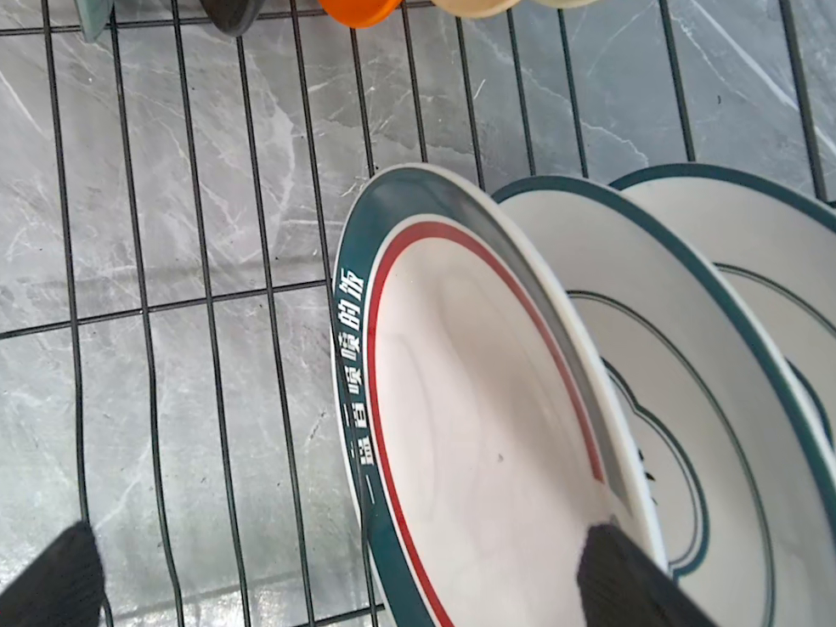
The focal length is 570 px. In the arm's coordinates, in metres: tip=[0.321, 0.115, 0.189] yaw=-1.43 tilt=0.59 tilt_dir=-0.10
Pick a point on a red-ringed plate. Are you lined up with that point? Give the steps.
Red-ringed plate: pixel (472, 441)
Where the gripper would land: (285, 384)
Offset right in the image ≈ 0.060 m
Offset up in the image ≈ -0.007 m
Image right, in the arm's axes = (cos(yaw), sin(yaw)) = (cos(-1.43), sin(-1.43)) = (0.140, -0.990)
Image up, in the arm's axes = (-sin(yaw), cos(yaw)) = (0.990, 0.140)
Move = offset right * image right + offset up * image up = 0.060 * (0.140, -0.990) + (-0.007) * (0.990, 0.140) = (0.001, -0.060) m
New position = tip + move = (0.321, 0.115) + (0.001, -0.060) = (0.322, 0.055) m
Length of the move = sqrt(0.001^2 + (-0.060)^2) = 0.060 m
Lined up (within 0.02 m)? 0.060 >= 0.02, so no
